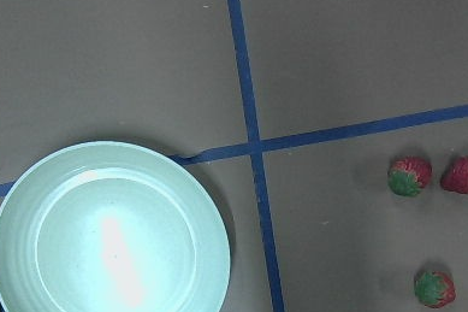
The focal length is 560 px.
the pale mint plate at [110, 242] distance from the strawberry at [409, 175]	25.0cm
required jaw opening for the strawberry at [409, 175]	3.2cm
